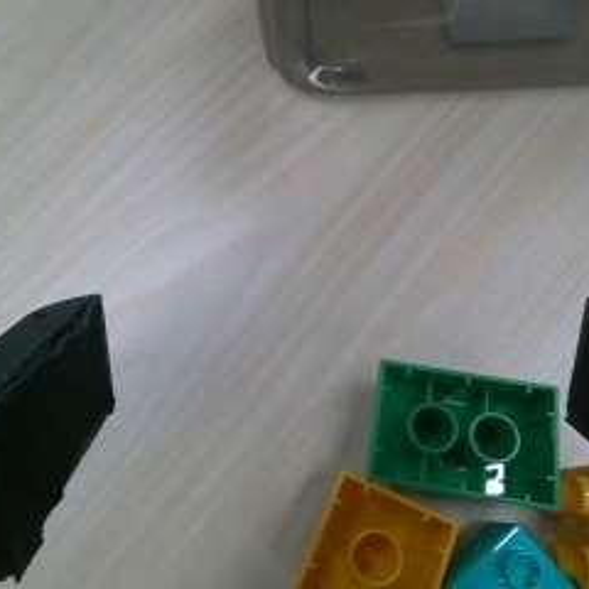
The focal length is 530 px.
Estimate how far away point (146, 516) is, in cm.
15.5
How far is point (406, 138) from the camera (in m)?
0.200
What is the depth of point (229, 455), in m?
0.161
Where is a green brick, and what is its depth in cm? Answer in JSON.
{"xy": [467, 425], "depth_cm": 13.9}
